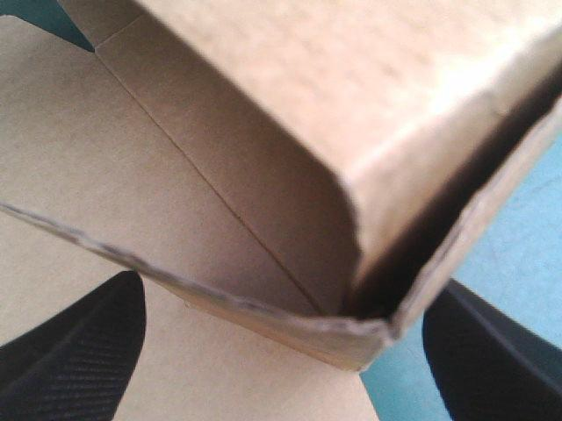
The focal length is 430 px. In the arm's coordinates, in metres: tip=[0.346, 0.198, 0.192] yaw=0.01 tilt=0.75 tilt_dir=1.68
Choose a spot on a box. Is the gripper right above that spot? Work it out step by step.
Box: pixel (256, 202)
Going straight down, the gripper lands at: (300, 333)
Offset right in the picture ≈ -0.024 m
Offset up in the picture ≈ 0.073 m
Picture right, in the arm's axes = (cos(yaw), sin(yaw)) = (cos(0.01), sin(0.01)) = (1.000, 0.010)
Picture up, in the arm's axes = (-sin(yaw), cos(yaw)) = (-0.010, 1.000)
Move = offset right * picture right + offset up * picture up = -0.024 * (1.000, 0.010) + 0.073 * (-0.010, 1.000) = (-0.025, 0.073) m
Goal = tip + move = (0.346, 0.198) + (-0.025, 0.073) = (0.321, 0.271) m
Length of the move = sqrt((-0.025)^2 + 0.073^2) = 0.077 m
Lined up (within 0.02 m)? 0.077 >= 0.02, so no
